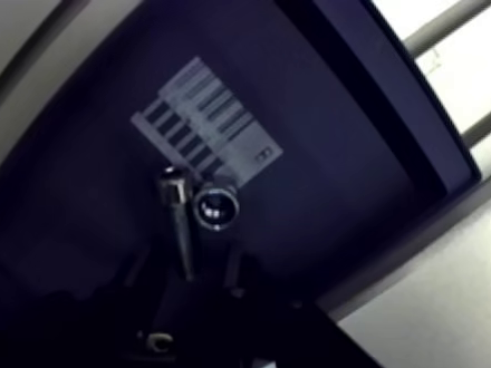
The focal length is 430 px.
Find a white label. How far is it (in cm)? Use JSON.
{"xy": [199, 125], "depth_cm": 15.8}
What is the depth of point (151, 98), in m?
0.152
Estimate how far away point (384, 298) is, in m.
0.198
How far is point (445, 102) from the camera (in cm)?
16.7
